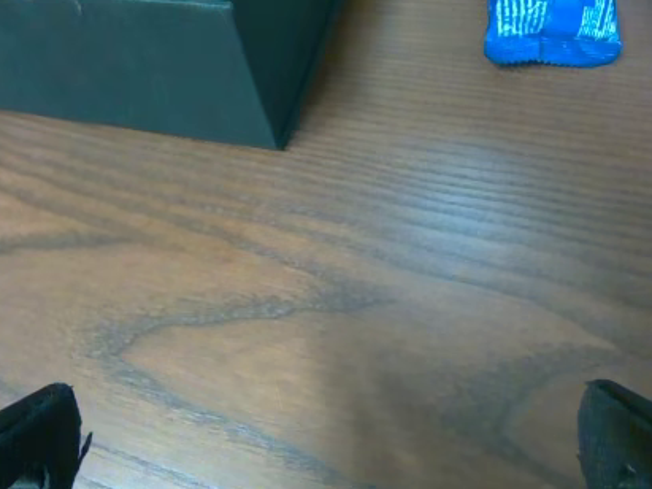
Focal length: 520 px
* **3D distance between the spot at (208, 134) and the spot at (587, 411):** 0.193 meters
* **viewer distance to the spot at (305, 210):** 0.217 meters
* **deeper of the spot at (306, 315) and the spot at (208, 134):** the spot at (208, 134)
